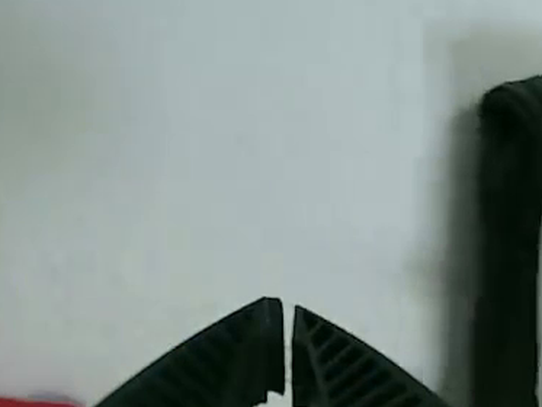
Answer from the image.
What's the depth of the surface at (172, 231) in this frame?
9.7 in.

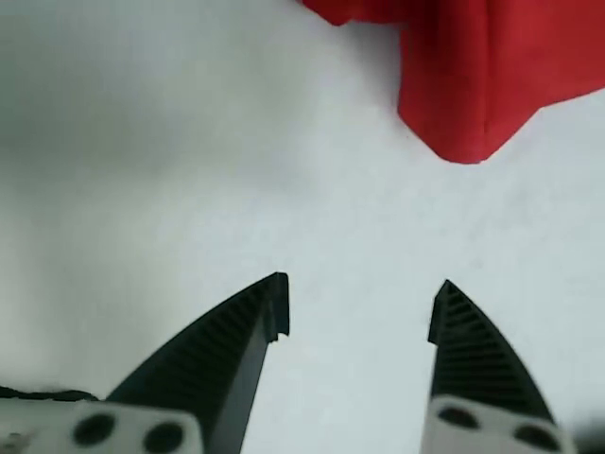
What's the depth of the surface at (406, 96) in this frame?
5.9 in.

